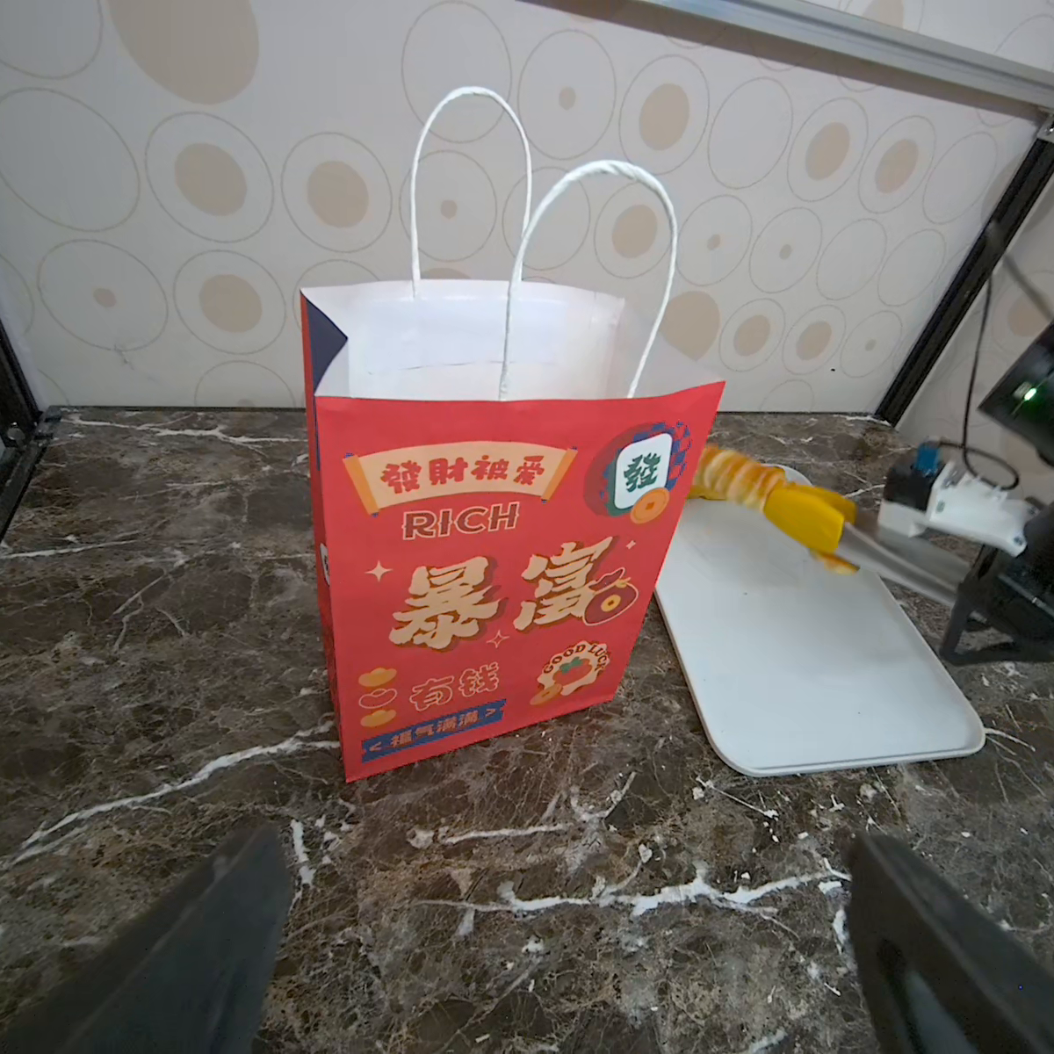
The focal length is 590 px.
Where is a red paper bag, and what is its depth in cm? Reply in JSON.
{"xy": [509, 426], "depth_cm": 26.7}
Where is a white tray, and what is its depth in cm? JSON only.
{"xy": [819, 686], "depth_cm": 53.1}
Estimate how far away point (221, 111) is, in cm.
52.5
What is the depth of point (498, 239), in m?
0.670
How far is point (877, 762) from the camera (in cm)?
48.4
